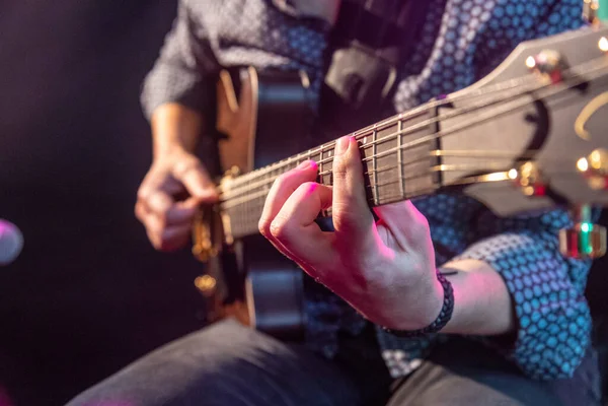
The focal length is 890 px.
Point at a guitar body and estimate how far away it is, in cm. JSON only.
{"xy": [244, 149], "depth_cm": 107.6}
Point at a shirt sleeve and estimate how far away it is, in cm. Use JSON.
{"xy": [538, 293], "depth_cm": 84.6}
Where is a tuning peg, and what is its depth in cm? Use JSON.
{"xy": [583, 237], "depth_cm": 63.5}
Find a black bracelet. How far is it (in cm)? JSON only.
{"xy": [439, 319], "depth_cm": 80.1}
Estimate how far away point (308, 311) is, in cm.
101.2
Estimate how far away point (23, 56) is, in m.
1.398
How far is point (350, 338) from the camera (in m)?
0.990
